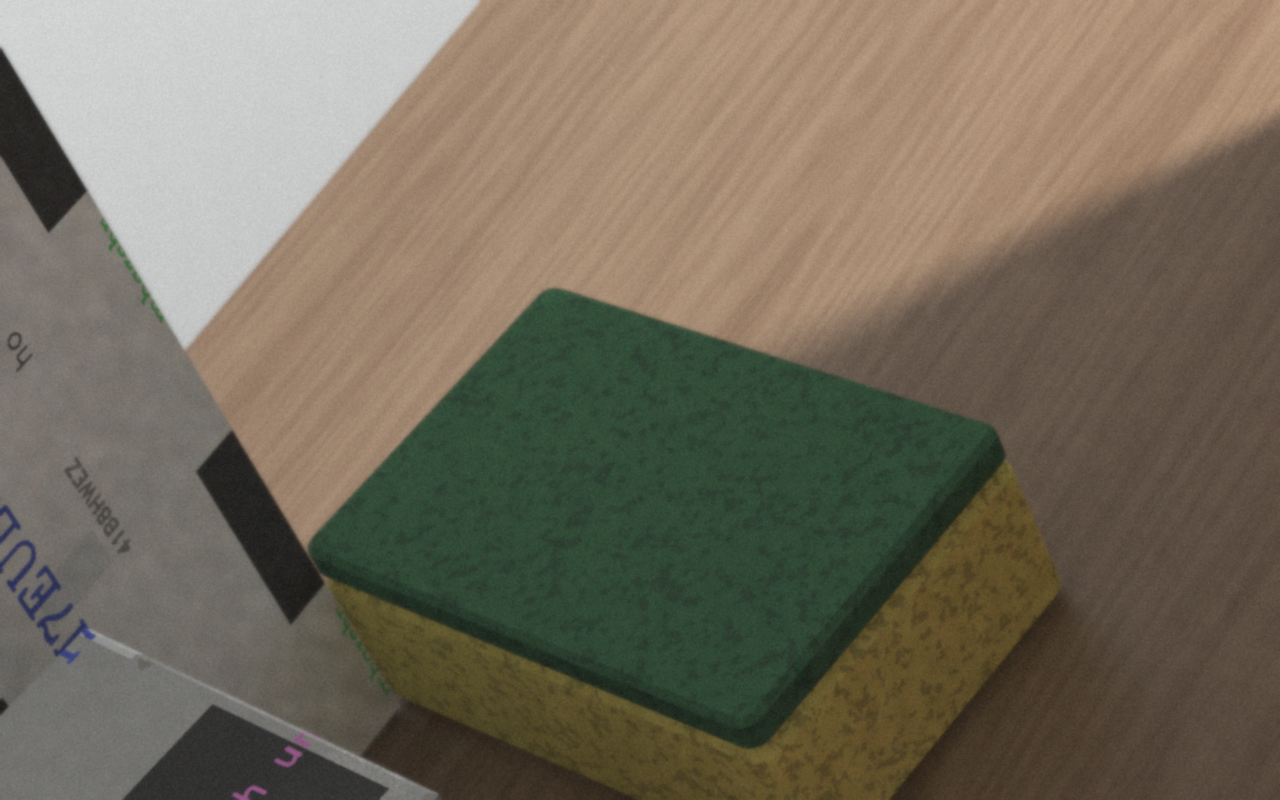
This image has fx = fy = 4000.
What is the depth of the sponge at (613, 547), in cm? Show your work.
Real size ≈ 9.4 cm
Endpoints: (374, 471), (994, 669)
Size in the image = √((994 − 374)² + (669 − 471)²) = 651 px
Distance from the camera = focal length × real size ÷ size in the image = 4000 × 9.4 ÷ 651 = 57.8 cm
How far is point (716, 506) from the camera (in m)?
0.536
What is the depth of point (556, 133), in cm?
66.7
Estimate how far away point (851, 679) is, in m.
0.517
